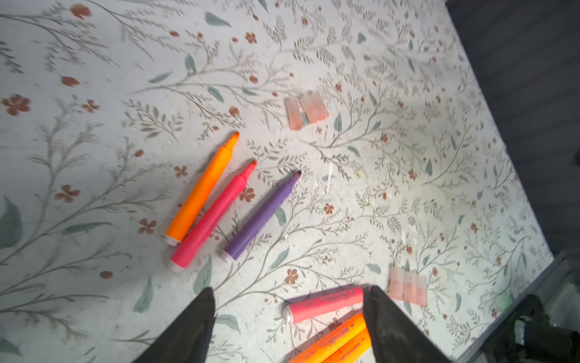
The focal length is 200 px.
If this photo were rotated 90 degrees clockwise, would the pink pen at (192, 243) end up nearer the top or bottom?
top
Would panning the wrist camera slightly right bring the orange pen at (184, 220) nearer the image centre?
no
